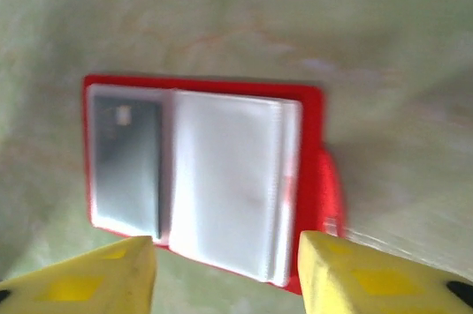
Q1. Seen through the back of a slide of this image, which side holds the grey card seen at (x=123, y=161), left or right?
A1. Right.

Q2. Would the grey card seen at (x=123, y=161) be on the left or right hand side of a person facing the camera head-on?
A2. Right.

